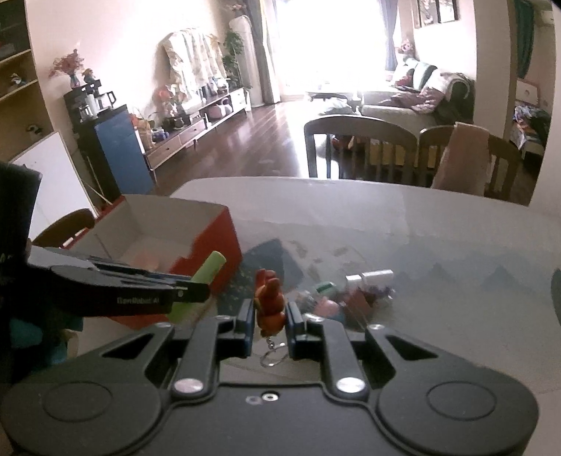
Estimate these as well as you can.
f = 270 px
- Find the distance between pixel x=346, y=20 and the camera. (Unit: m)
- About 3.496 metres
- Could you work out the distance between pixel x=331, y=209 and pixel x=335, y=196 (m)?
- About 0.051 metres
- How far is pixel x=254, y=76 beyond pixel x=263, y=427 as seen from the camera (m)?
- About 4.222 metres
